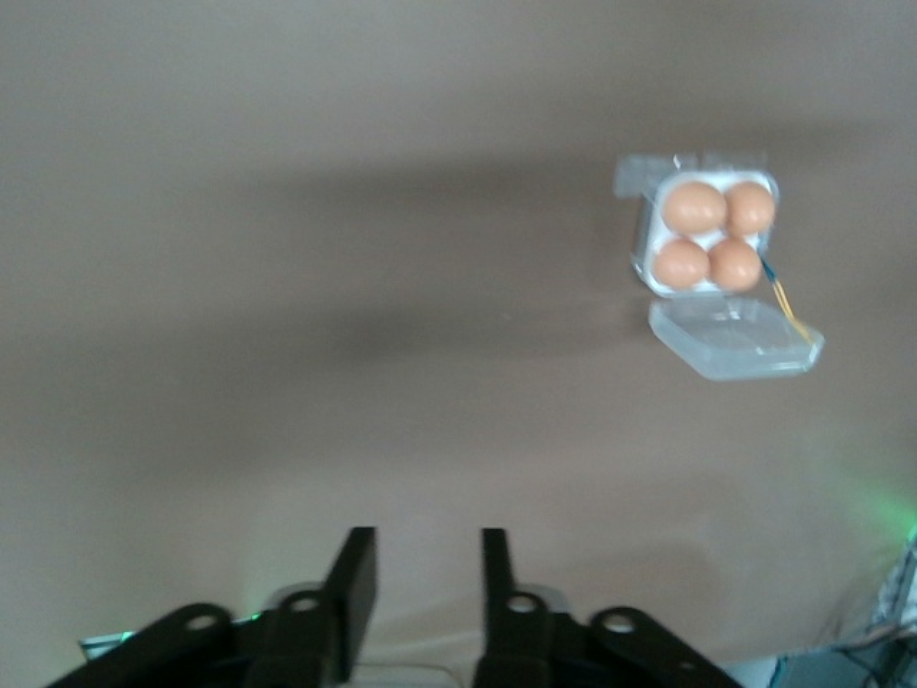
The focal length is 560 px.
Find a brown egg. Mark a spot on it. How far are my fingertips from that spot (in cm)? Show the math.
Where the fingertips would meet: pixel (428, 560), depth ≈ 16.4 cm
Brown egg: pixel (734, 258), depth ≈ 42.7 cm
Ahead = object depth - fingertip depth = 42.7 - 16.4 = 26.3 cm
Right of the fingertips ≈ 22.0 cm
Down from the fingertips ≈ -13.3 cm
Distance = √(ahead² + right² + down²) = √(26.3² + 22.0² + (-13.3)²) = 36.8 cm
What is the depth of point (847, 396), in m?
0.586
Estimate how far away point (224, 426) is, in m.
0.472
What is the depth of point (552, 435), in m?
0.538
